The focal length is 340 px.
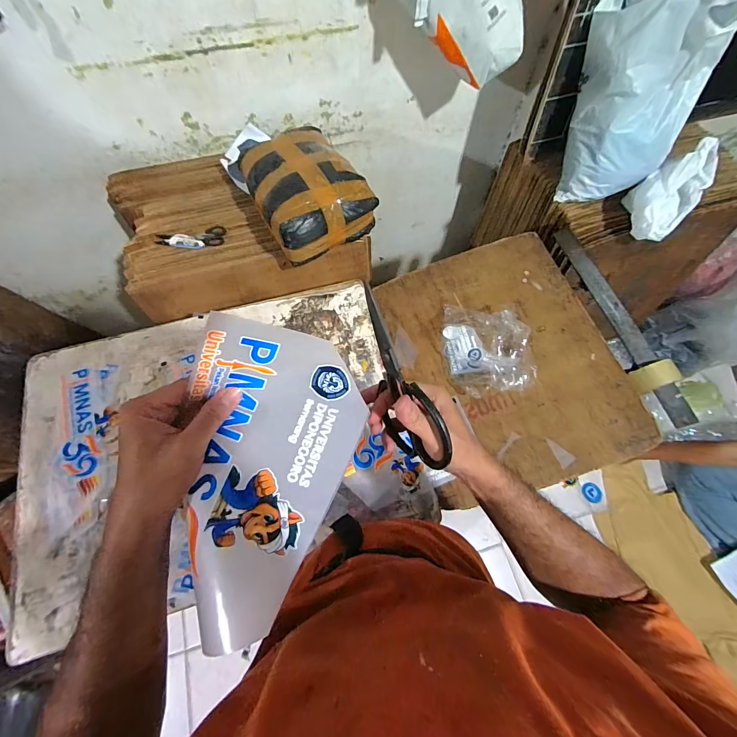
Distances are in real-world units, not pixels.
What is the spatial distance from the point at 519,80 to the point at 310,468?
1366 millimetres

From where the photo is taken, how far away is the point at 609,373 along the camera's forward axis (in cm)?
70.7

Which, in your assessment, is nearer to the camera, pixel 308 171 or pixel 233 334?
pixel 233 334

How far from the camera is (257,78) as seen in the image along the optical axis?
34.55 inches

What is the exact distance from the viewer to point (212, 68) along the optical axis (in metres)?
0.835

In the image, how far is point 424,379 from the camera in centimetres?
80.0

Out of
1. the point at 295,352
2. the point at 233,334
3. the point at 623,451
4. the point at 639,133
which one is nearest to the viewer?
the point at 233,334

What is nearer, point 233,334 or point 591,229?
point 233,334

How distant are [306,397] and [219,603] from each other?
0.171m

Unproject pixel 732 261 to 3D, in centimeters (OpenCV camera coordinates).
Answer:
(132.9, -39.2, 124.4)

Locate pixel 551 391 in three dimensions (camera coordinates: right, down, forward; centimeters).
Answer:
(38.9, 4.9, 72.4)

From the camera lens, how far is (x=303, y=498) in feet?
0.960

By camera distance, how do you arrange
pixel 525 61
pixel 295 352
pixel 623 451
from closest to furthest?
pixel 295 352
pixel 623 451
pixel 525 61

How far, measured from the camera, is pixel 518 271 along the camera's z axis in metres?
0.827

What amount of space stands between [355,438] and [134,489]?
0.177m

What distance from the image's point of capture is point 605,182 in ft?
2.799

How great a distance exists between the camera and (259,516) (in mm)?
282

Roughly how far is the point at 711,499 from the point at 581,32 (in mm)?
1558

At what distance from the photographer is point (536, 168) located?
39.62 inches

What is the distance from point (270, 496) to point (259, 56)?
1.053 metres

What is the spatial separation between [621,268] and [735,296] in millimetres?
610

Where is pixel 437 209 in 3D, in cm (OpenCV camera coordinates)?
(29.4, -67.6, 144.3)

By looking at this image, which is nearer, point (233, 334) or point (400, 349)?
point (233, 334)
